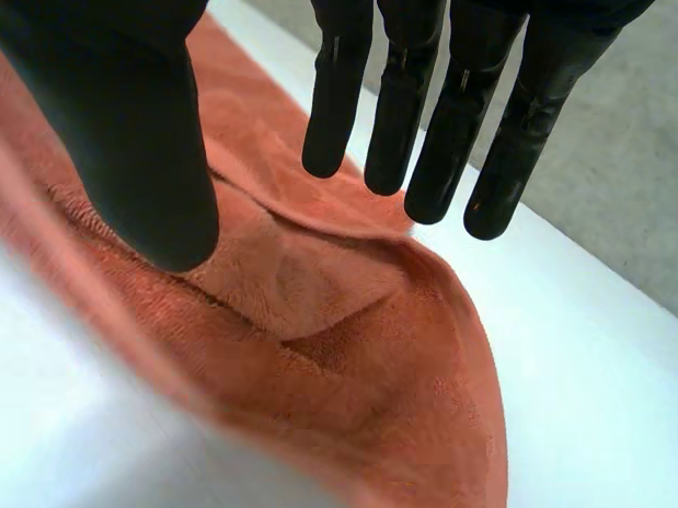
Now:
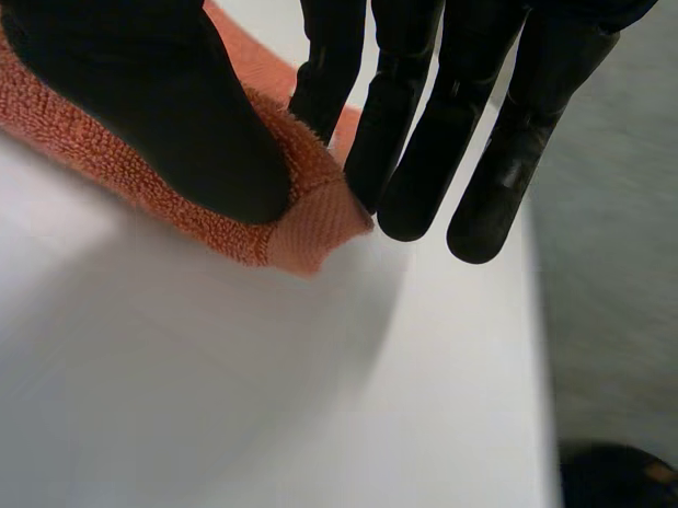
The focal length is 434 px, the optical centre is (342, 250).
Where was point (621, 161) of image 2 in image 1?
out of view
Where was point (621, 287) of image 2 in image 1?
out of view
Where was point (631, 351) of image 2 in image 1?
out of view
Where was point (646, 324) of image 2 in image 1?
out of view
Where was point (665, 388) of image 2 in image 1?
out of view
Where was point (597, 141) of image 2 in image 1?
out of view
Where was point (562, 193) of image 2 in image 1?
out of view
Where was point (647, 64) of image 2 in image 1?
out of view
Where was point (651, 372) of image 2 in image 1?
out of view
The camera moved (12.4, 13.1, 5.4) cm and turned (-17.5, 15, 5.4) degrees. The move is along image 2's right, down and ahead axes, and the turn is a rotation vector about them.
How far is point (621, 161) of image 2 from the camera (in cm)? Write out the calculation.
Match in image 1: out of view, so can't triangulate
Depth: about 57.4 cm
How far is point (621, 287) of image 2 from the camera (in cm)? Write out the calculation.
Match in image 1: out of view, so can't triangulate
Depth: about 67.2 cm
